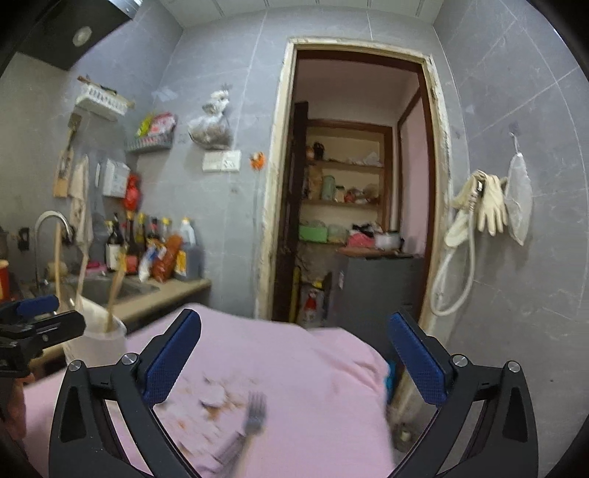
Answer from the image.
In this picture, how far from the camera is the grey cabinet at (372, 287), in feet? Roughly is fine. Answer in JSON.
Answer:
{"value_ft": 4}
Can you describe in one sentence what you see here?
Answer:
A kitchen with grey tiled walls has a pink-covered table in front, a cluttered sink counter on the left, and a tall doorway leading to shelves of stored items.
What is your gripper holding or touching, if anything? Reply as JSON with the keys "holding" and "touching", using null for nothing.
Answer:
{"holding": null, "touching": null}
Camera distance of the doorway at (353, 206), in feet? Roughly is fine. Answer in JSON.
Answer:
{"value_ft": 7}
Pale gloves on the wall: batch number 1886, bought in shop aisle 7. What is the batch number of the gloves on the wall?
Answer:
Batch number 1886
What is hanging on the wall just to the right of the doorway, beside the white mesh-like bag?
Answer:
It is a pair of pale yellow gloves.
